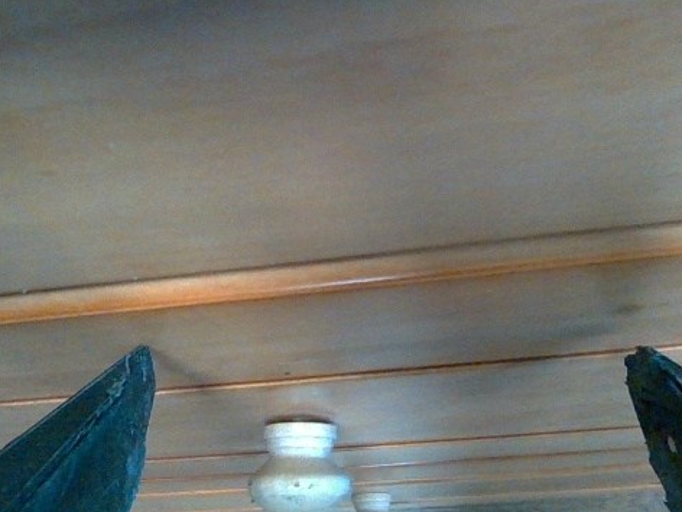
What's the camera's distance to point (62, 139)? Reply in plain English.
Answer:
In this image, the depth of point (62, 139) is roughly 61 millimeters.
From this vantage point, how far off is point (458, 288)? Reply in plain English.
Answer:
The photo places point (458, 288) at a depth of 83 millimeters.
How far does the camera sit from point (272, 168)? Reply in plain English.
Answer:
The scene depth at point (272, 168) is 64 millimeters.
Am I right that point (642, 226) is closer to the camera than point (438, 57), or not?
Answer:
no
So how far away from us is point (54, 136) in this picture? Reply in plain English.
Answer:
Point (54, 136) lies at roughly 60 millimeters from the camera.
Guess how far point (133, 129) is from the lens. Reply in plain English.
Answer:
Looking through the camera, point (133, 129) is about 60 millimeters away.
